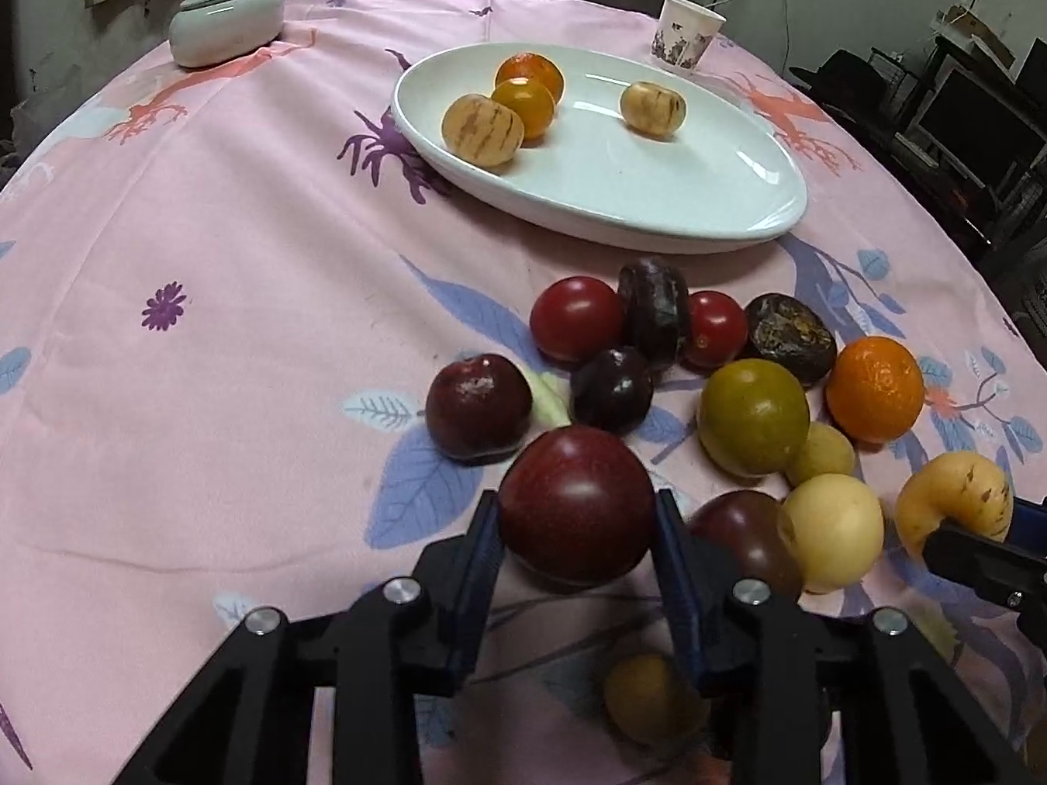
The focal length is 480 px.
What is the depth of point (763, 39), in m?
1.016
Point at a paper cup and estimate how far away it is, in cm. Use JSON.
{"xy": [688, 36], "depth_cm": 39.6}
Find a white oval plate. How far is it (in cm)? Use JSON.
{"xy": [692, 175], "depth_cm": 27.5}
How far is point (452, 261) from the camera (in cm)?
18.8
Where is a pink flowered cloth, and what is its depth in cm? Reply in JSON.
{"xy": [226, 354], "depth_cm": 14.1}
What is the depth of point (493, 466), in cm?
14.2
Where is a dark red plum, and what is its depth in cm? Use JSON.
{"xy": [575, 501], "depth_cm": 10.1}
